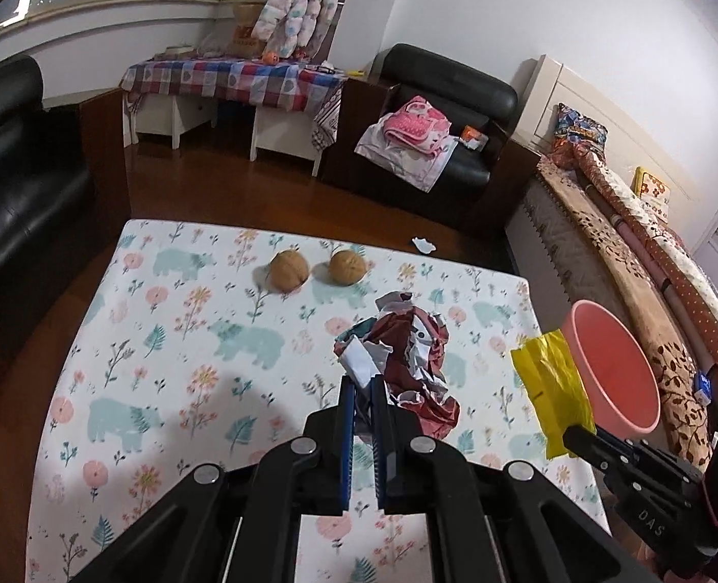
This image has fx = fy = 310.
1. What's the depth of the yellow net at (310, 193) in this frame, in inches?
There isn't a yellow net in this view.
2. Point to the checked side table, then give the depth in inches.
(234, 83), 46.0 in
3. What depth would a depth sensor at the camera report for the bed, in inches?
approximately 31.9 in
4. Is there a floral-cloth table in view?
yes
